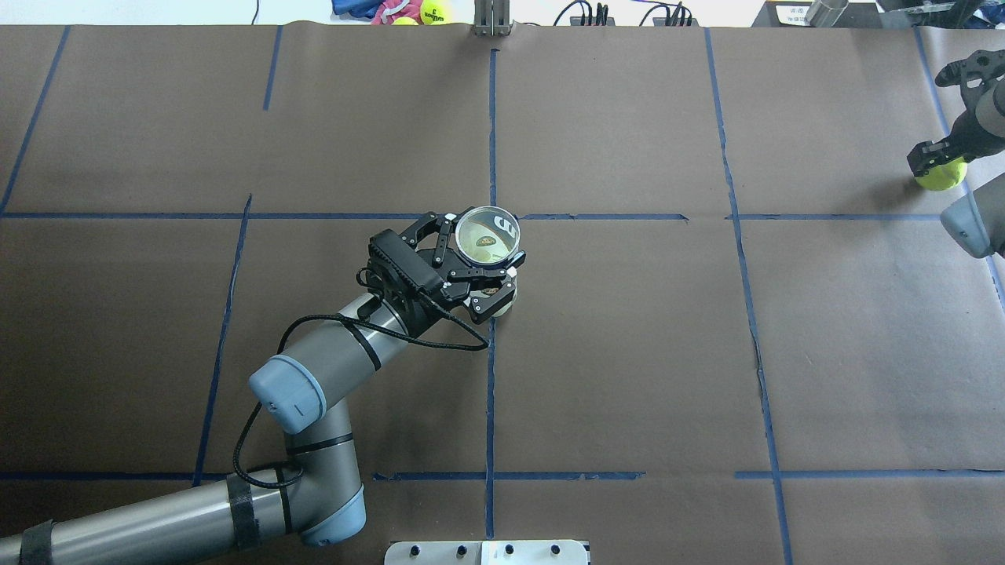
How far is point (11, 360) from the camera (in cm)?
79.6
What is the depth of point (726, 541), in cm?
73.2
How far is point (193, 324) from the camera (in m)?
0.826
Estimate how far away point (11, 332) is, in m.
0.819
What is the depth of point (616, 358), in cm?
81.9
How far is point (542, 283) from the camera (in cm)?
85.5
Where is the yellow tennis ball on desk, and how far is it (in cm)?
(433, 12), 112.3 cm
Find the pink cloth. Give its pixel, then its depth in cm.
(413, 10), 114.8 cm
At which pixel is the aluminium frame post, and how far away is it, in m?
(491, 19), 0.994 m
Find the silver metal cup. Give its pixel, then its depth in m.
(822, 13), 1.075 m
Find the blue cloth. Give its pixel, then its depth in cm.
(368, 8), 116.7 cm
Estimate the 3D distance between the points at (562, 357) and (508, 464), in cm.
17.2
